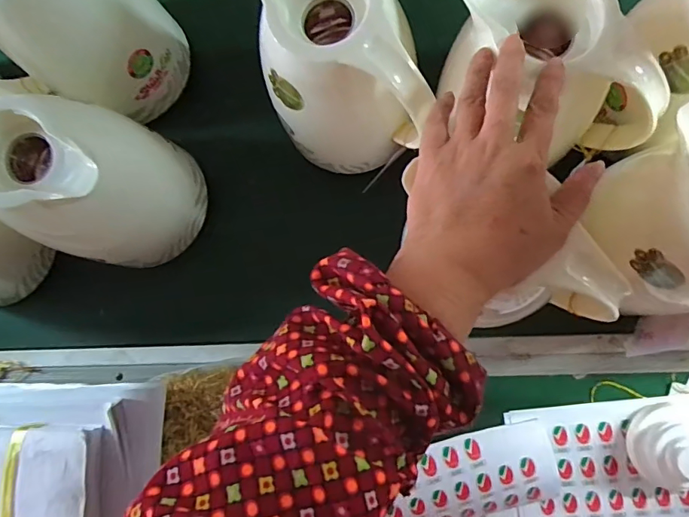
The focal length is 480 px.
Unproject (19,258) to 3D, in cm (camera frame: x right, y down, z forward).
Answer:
(-34.4, 0.0, 52.0)

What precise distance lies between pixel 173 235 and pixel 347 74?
0.241m

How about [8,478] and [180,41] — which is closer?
[8,478]

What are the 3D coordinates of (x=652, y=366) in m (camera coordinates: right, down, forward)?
(0.305, 0.107, 0.466)

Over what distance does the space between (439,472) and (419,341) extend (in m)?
0.256

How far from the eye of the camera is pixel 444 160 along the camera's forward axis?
30.5 cm

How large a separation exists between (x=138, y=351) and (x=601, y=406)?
48.0 centimetres

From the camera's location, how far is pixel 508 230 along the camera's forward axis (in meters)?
0.285

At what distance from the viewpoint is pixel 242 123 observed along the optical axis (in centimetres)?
62.2

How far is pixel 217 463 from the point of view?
8.84 inches

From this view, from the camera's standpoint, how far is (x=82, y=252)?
43.3 cm

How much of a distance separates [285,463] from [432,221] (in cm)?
16.1

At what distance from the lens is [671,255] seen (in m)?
0.330

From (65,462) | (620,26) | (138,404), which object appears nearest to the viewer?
(620,26)

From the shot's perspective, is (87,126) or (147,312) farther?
(147,312)

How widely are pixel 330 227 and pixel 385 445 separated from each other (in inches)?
19.38

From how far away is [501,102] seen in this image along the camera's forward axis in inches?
11.74

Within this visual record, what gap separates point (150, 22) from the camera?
484 millimetres

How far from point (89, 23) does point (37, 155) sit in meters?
0.139

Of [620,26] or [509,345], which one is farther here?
[509,345]

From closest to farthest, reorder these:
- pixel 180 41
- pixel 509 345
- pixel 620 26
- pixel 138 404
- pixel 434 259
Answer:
pixel 434 259 < pixel 620 26 < pixel 138 404 < pixel 509 345 < pixel 180 41

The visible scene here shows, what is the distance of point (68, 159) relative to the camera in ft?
1.218

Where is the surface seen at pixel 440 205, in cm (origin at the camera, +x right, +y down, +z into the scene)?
(6.0, -3.3, 29.8)
